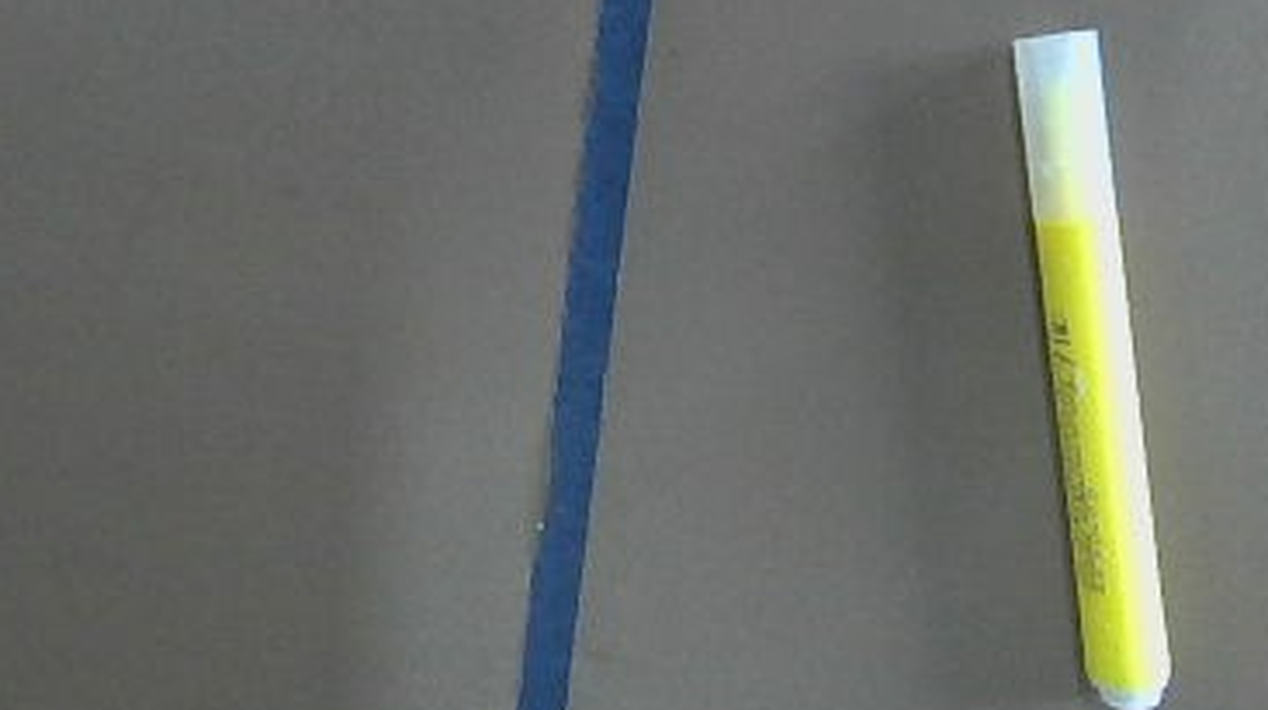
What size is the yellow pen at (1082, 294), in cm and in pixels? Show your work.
True span ≈ 13.4 cm
Opposite edges: (1053, 37), (1131, 708)
Span in the image = sqrt((1131 - 1053)^2 + (708 - 37)^2) = 676 px
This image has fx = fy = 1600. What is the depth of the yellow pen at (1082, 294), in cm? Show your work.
Depth = focal length * true span / span in the image = 1600 * 13.4 / 676 = 31.7 cm
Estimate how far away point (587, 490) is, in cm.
32.3
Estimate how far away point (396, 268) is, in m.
0.320
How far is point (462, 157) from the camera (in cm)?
31.8
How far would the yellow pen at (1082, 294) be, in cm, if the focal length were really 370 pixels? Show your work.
Depth = focal length * true span / span in the image = 370 * 13.4 / 676 = 7.3 cm
